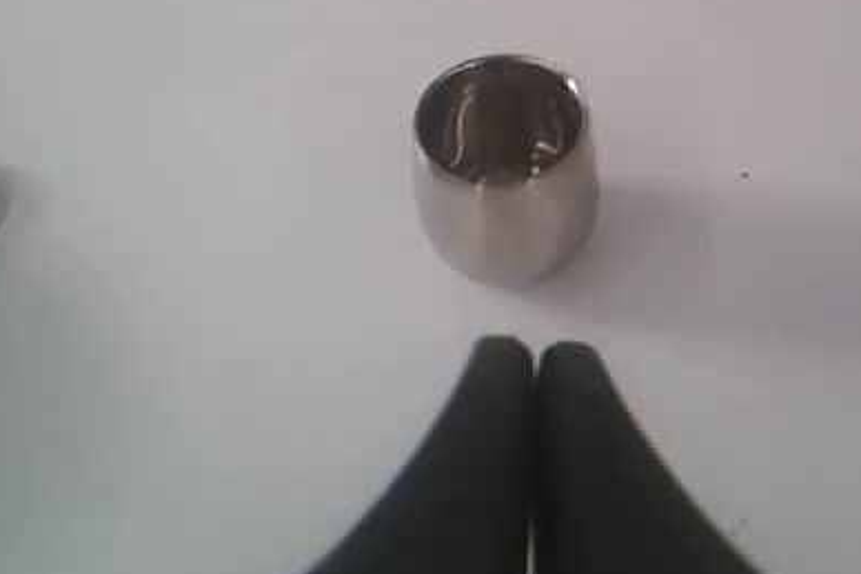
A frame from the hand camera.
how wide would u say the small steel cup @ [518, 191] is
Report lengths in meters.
0.07 meters
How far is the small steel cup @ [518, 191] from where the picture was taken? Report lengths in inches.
16 inches
